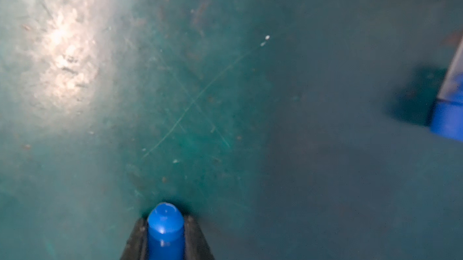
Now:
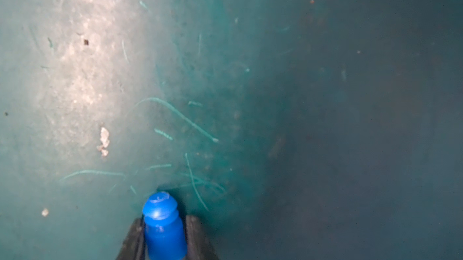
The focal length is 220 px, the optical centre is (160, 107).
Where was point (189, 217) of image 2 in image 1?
moved
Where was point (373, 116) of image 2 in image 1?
out of view
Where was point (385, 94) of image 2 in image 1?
out of view
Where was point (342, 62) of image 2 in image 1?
out of view
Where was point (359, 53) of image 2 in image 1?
out of view
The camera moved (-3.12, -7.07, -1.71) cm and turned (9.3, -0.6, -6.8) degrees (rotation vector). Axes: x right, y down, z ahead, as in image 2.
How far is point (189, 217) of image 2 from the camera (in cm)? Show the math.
Same point in image 1: it moved, so can't triangulate
Depth ≈ 9.4 cm
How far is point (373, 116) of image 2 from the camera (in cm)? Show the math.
Same point in image 1: out of view, so can't triangulate
Depth ≈ 8.6 cm
